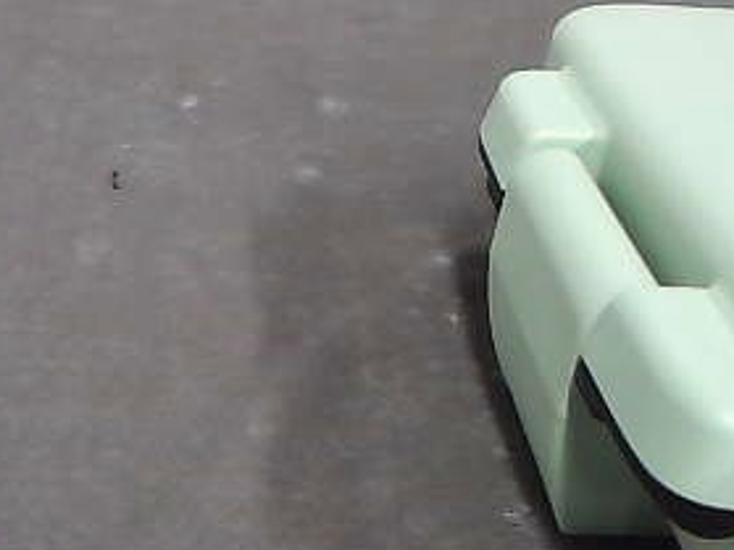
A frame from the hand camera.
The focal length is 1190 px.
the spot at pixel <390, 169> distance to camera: 0.48 m
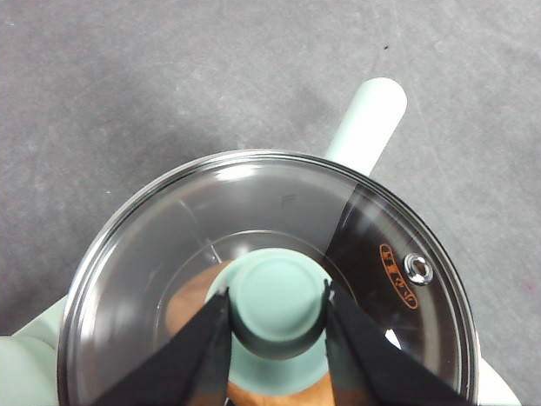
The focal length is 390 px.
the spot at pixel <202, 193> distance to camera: 0.17 m
